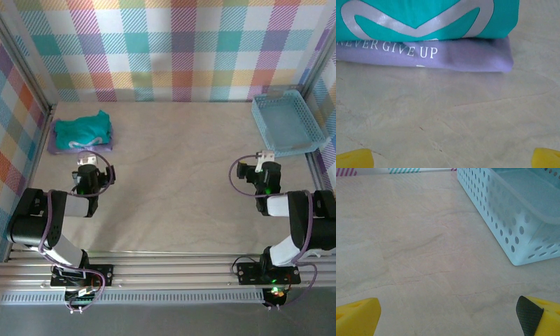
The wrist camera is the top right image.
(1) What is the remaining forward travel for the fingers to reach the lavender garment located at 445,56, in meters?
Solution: 0.101
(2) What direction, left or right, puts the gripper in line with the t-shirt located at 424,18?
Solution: left
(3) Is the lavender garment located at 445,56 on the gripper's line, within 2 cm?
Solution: no
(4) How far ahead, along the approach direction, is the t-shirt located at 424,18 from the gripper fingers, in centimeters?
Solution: 9.2
